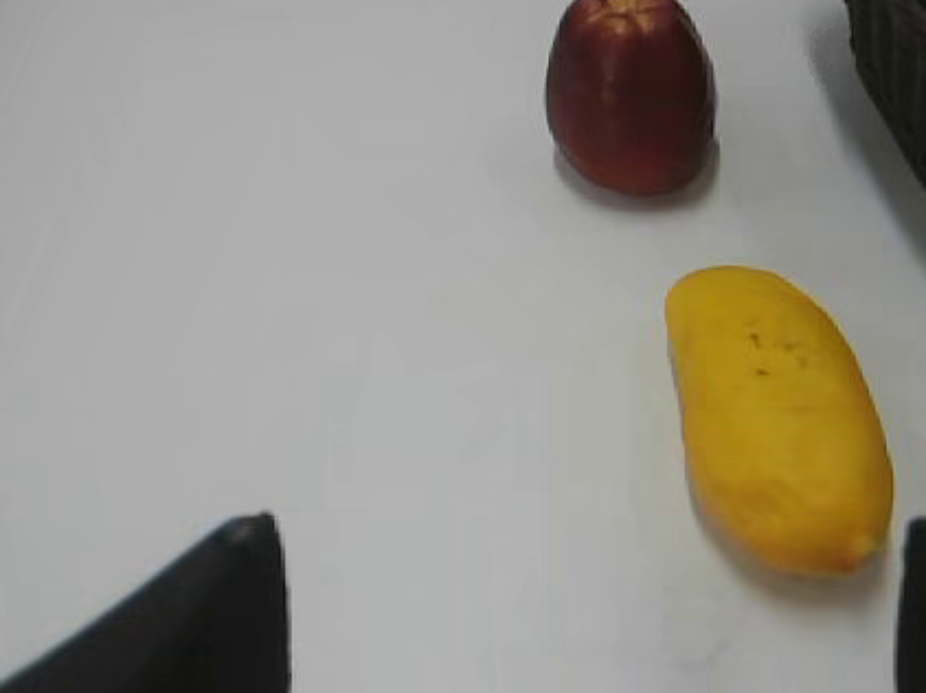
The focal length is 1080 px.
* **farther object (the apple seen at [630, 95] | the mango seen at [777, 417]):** the apple
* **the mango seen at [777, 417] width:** 6.3 cm
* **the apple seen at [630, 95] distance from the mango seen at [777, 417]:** 16.7 cm
